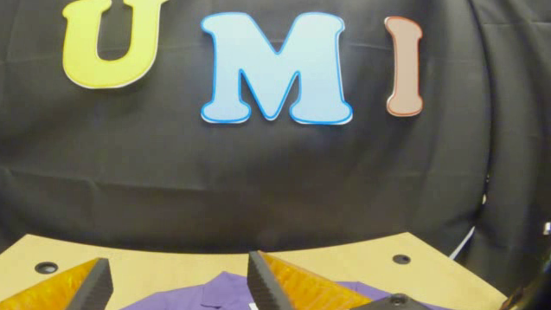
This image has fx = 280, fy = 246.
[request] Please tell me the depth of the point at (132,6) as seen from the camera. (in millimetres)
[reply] 636
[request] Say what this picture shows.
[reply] A gripper with orange and dark fingers reaches over purple fabric on a light wooden table, in front of a black cloth backdrop with the large letters U, M and I on it.
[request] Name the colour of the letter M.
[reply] Light blue
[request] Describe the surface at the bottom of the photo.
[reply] It is a light wooden tabletop with round dark holes or fittings in it.
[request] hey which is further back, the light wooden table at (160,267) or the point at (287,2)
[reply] point at (287,2)
